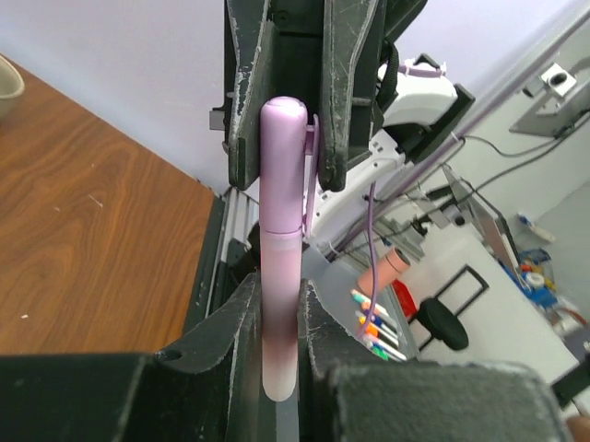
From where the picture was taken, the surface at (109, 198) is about 21.4 inches away.
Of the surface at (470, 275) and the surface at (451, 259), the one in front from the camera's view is the surface at (470, 275).
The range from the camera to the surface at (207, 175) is 32.3 inches.
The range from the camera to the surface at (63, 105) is 24.5 inches.
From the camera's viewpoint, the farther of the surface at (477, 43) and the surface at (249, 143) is the surface at (477, 43).
